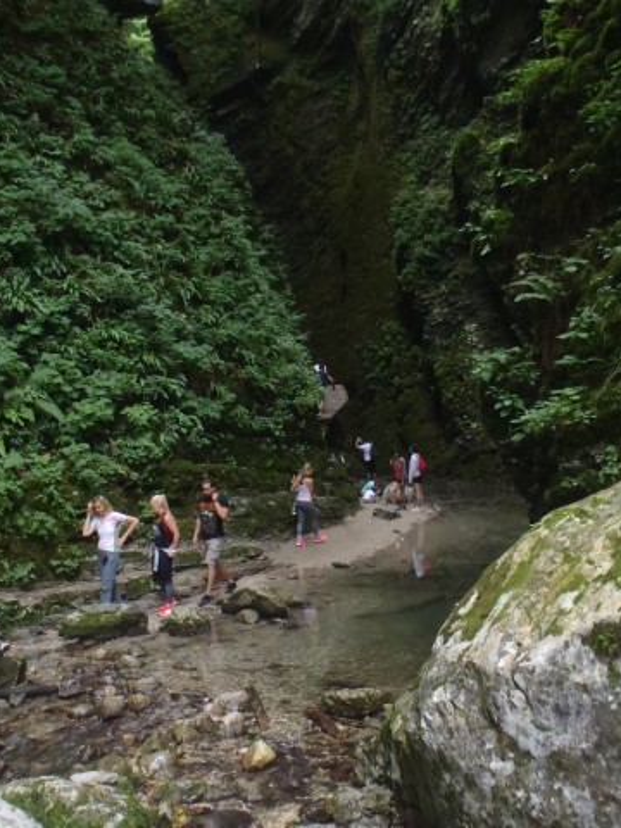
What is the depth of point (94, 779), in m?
4.816
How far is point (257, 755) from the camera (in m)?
5.193
